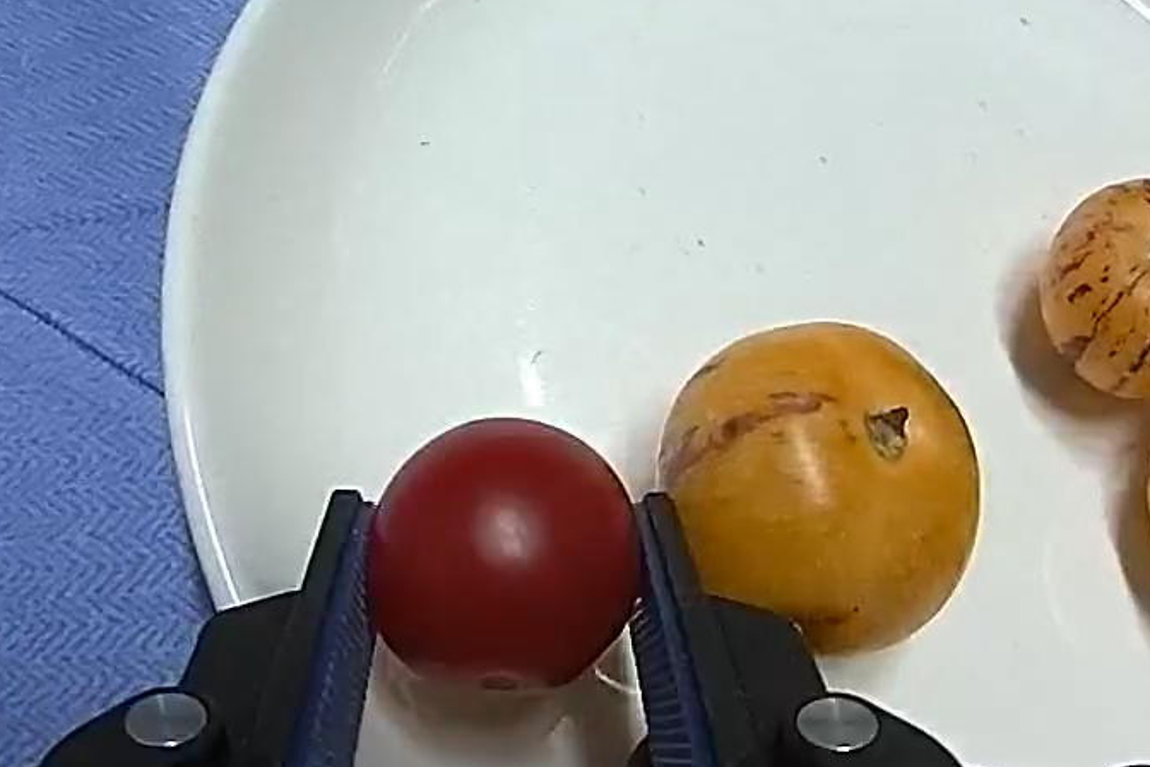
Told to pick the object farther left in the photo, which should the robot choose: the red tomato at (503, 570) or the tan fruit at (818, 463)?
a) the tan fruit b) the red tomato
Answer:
b)
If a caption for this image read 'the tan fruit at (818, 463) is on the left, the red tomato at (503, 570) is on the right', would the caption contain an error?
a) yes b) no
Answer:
a)
